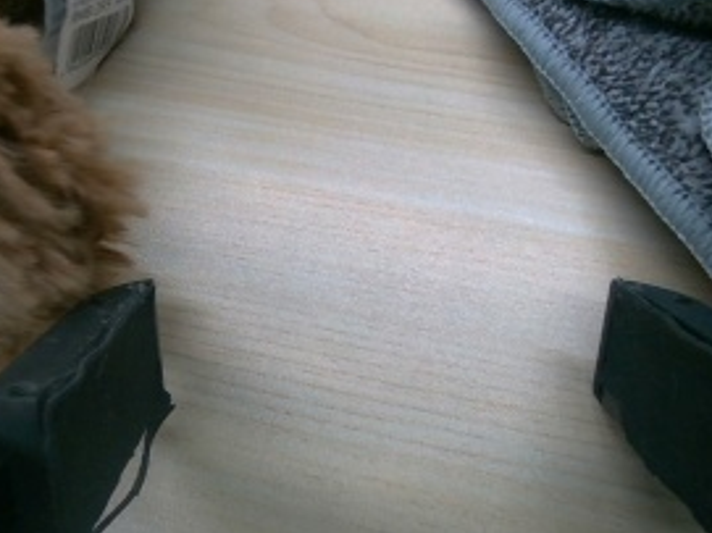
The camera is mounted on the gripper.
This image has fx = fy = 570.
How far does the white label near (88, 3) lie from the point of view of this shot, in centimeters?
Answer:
13.1 centimeters
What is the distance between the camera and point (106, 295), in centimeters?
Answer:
8.2 centimeters
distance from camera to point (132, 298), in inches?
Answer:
3.1 inches
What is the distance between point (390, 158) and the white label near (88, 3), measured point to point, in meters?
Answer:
0.080 meters
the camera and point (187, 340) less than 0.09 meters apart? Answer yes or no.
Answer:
no
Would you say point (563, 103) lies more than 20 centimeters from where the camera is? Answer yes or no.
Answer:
no
